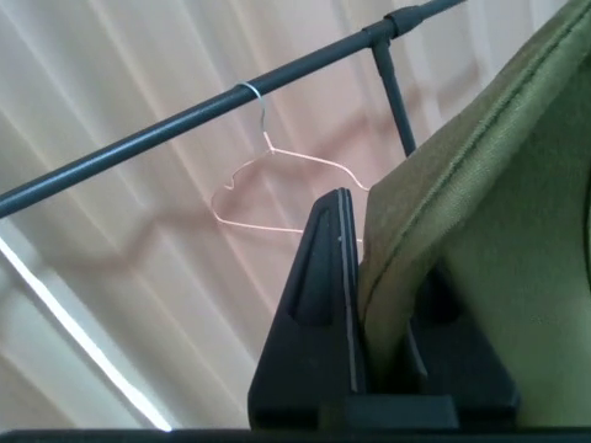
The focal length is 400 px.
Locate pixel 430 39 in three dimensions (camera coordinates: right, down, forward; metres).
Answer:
(0.260, -0.351, 0.755)

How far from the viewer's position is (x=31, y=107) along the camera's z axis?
54.9 cm

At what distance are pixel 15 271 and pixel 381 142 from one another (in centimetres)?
62.6

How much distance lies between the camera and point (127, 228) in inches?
25.40

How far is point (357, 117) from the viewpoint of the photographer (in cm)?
74.4

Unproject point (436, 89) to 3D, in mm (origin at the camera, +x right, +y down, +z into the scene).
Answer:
(285, -268, 790)

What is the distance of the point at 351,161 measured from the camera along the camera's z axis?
773 mm

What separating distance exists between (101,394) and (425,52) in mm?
843

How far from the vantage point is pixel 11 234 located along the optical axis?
554 millimetres

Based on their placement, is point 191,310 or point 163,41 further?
point 191,310

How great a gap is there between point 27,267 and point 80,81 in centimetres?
26.3

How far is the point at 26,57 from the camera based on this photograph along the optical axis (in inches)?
20.59

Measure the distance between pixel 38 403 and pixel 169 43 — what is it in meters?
0.61

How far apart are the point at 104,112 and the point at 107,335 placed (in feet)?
1.10

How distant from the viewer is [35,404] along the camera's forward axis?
0.69 metres

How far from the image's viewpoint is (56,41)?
53.1 centimetres

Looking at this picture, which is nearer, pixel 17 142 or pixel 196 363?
pixel 17 142

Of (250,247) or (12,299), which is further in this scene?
(250,247)

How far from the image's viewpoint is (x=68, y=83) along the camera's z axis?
548mm

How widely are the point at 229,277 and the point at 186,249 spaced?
10.0cm

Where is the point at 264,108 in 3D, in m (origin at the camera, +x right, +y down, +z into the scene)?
(-0.051, -0.188, 0.678)
